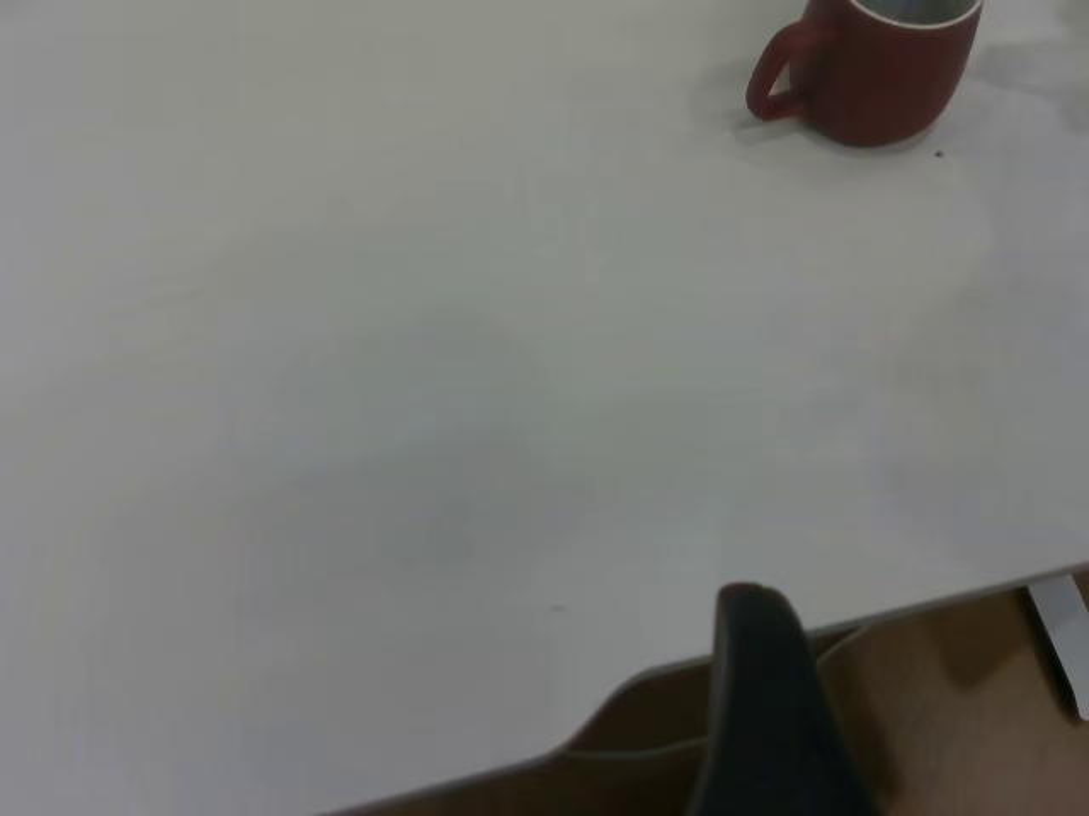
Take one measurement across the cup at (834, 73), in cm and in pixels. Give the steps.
True size ≈ 10.9 cm
Edge pixels: (754, 73), (962, 73)
Apparent size = 962 - 754 = 208 px
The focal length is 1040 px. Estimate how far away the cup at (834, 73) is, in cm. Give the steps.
Depth = focal length * true size / apparent size = 1040 * 10.9 / 208 = 54.5 cm
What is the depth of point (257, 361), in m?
0.513
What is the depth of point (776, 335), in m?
0.531
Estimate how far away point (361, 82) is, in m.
0.599
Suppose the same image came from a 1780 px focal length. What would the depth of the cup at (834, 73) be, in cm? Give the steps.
Depth = focal length * true size / apparent size = 1780 * 10.9 / 208 = 93.3 cm
